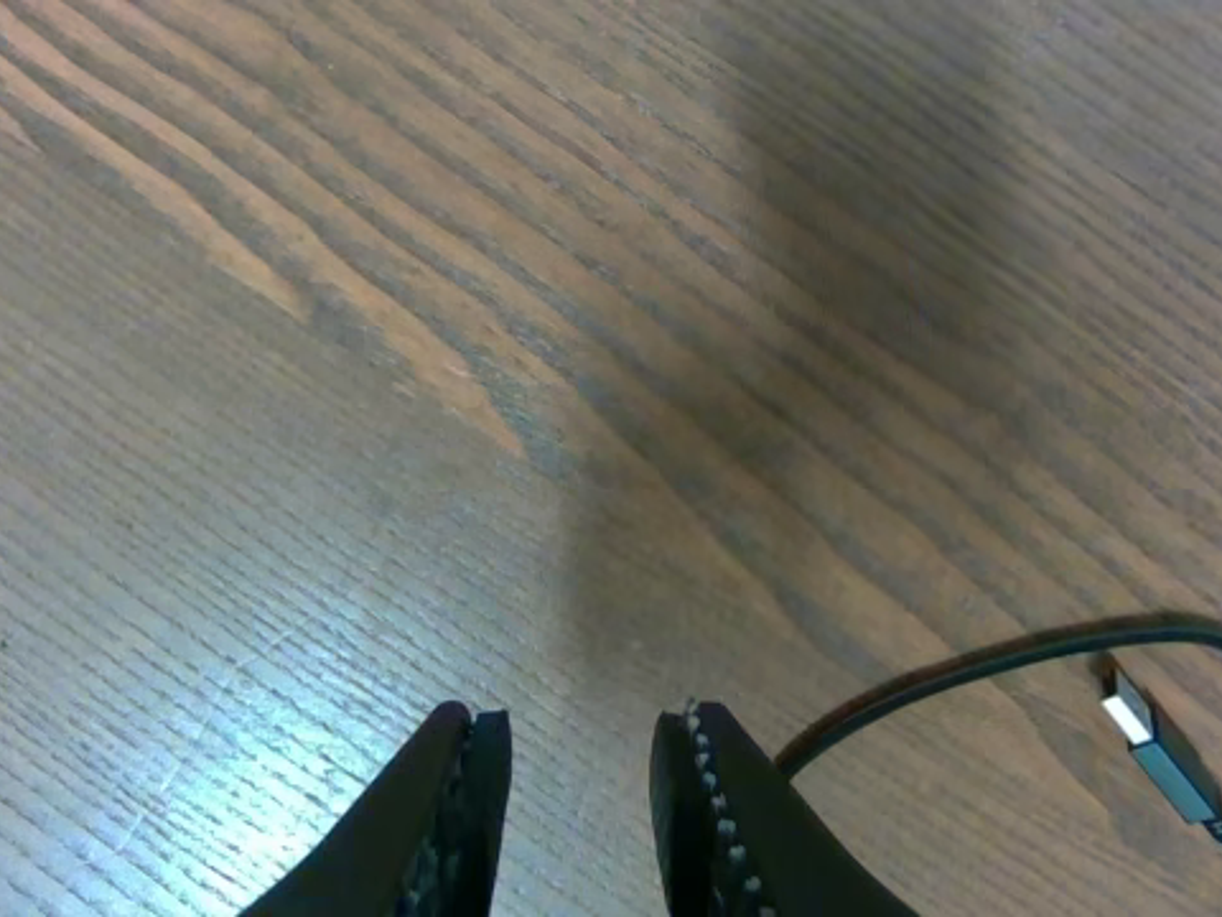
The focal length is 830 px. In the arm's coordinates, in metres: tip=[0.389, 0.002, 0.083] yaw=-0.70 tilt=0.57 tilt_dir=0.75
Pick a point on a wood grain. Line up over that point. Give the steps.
Wood grain: at (568, 360)
Spot straight below the gripper: (547, 654)
Gap right in the picture ≈ 0.004 m
Gap up in the picture ≈ 0.068 m
Picture right, in the arm's axes = (cos(yaw), sin(yaw)) = (cos(-0.70), sin(-0.70)) = (0.765, -0.644)
Picture up, in the arm's axes = (-sin(yaw), cos(yaw)) = (0.644, 0.765)
Move = gap right * picture right + gap up * picture up = 0.004 * (0.765, -0.644) + 0.068 * (0.644, 0.765) = (0.047, 0.049) m
New position = tip + move = (0.389, 0.002) + (0.047, 0.049) = (0.436, 0.051) m
Distance to move = sqrt(0.047^2 + 0.049^2) = 0.068 m
Lined up before moving (within 0.02 m)? 0.068 >= 0.02, so no
